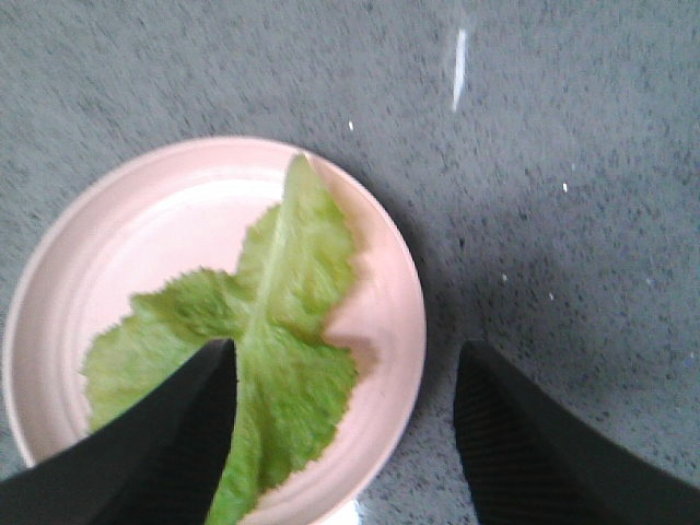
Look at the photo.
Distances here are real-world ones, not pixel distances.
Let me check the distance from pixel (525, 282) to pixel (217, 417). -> 21 cm.
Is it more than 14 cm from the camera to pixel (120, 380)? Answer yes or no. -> Yes.
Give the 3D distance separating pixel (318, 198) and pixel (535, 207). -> 12 cm.
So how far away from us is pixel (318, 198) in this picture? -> 25 cm.
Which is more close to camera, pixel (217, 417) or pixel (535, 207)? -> Pixel (217, 417).
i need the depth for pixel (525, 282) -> 28 cm.
